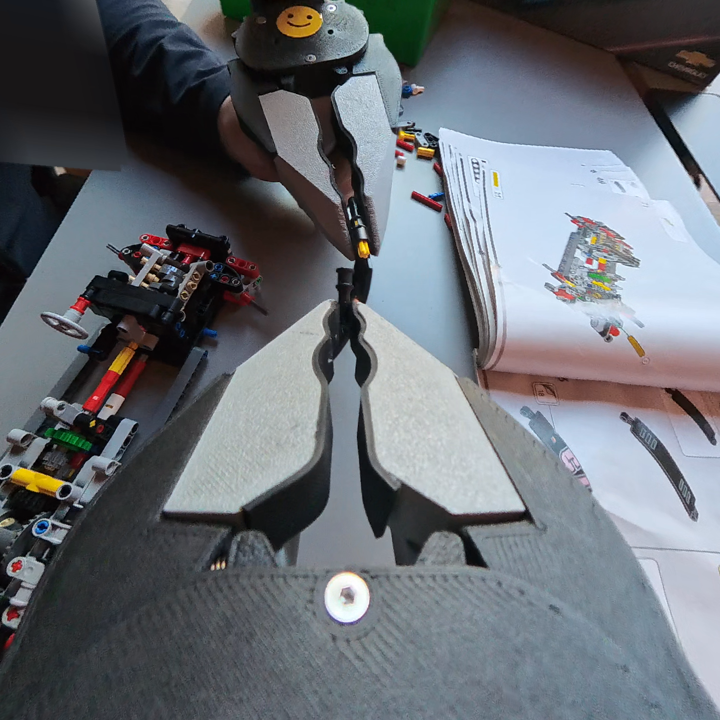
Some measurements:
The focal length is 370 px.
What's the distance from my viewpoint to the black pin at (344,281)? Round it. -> 0.15 m.
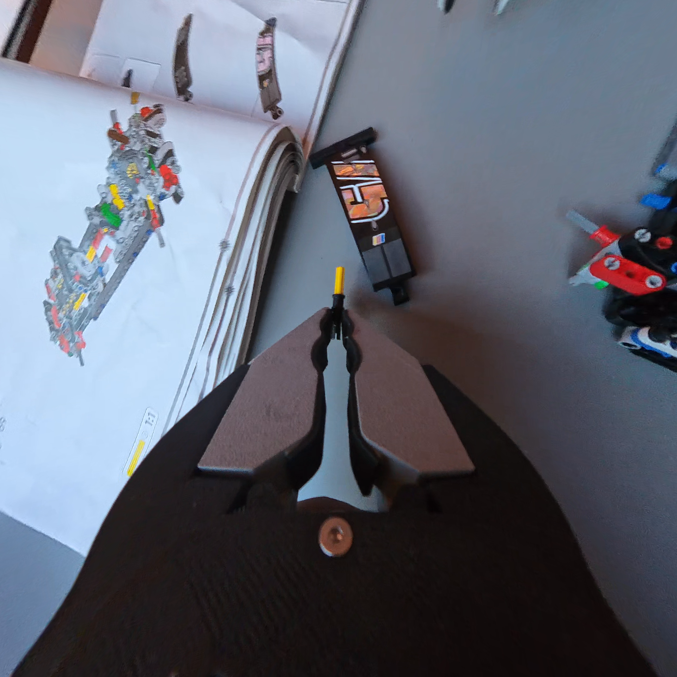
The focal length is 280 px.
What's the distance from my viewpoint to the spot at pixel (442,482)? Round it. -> 0.06 m.
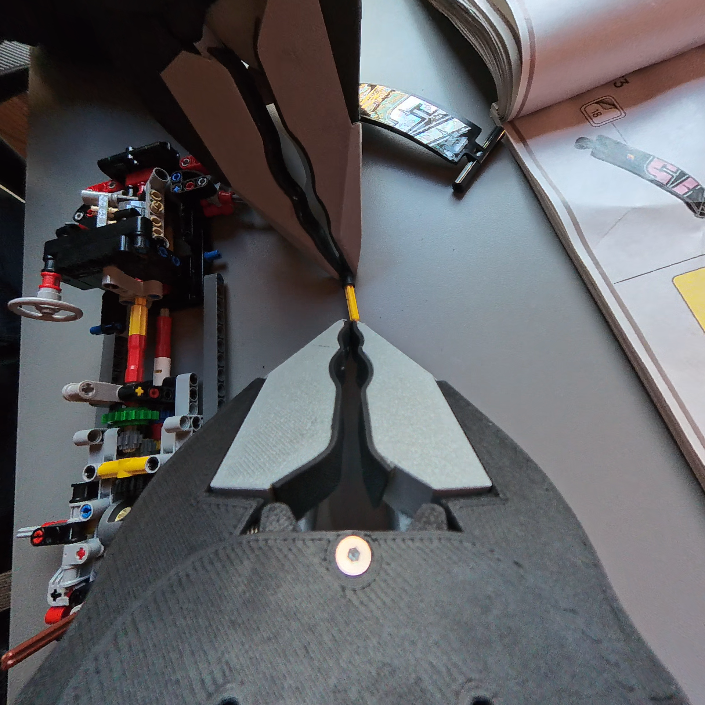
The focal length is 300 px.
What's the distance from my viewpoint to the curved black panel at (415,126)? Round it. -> 0.16 m.
